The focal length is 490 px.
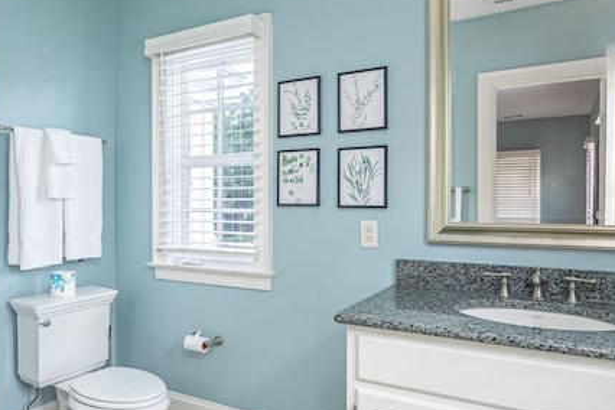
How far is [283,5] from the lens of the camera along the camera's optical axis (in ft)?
7.53

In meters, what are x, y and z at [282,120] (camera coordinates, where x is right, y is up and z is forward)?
(-0.12, 0.39, 2.28)

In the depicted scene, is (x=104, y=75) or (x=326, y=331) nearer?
(x=326, y=331)

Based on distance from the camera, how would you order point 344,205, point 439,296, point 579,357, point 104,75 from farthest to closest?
point 104,75
point 344,205
point 439,296
point 579,357

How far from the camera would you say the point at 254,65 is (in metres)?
2.36

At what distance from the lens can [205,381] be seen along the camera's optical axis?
2.47 m

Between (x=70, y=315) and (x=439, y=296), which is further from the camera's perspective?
(x=70, y=315)

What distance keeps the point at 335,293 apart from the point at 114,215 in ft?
4.69

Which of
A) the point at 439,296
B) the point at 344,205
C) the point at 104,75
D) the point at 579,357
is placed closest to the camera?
the point at 579,357

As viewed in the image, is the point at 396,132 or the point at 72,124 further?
the point at 72,124

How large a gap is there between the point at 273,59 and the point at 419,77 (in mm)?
699

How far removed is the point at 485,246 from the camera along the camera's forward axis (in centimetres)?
190

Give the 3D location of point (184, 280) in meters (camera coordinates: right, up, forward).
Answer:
(-0.66, -0.40, 2.54)

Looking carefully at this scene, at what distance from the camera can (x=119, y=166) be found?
2.77m

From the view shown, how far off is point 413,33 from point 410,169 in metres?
0.54

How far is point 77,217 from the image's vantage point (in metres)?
2.39

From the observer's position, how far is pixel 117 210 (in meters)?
2.77

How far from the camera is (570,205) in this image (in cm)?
179

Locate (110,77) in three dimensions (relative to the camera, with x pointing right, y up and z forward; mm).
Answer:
(-1148, 742, 2765)

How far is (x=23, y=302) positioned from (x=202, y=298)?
84 centimetres

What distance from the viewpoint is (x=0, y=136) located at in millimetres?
2189

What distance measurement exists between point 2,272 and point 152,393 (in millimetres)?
938

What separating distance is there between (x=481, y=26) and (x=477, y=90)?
0.24 m
